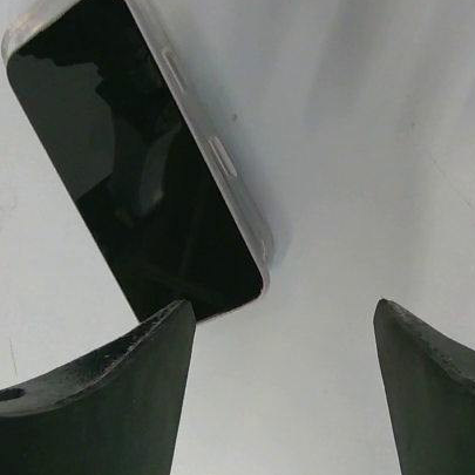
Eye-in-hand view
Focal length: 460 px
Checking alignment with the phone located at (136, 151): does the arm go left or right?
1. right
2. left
2
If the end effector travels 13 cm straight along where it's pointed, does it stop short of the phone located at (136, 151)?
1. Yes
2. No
2
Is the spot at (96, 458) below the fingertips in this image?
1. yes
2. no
1
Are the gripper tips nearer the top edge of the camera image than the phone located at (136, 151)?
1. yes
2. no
2
